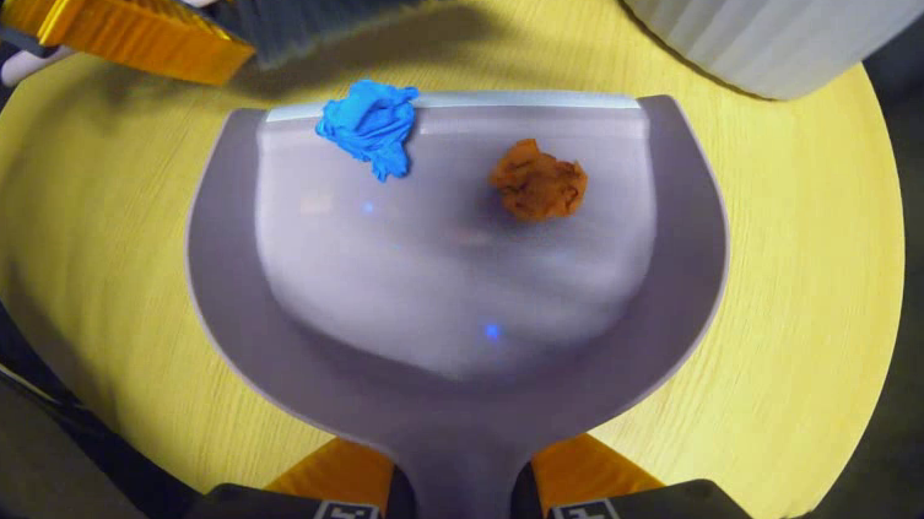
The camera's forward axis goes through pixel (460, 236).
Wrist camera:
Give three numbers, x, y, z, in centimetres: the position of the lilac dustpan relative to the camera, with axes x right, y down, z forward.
-0.1, 3.6, 16.1
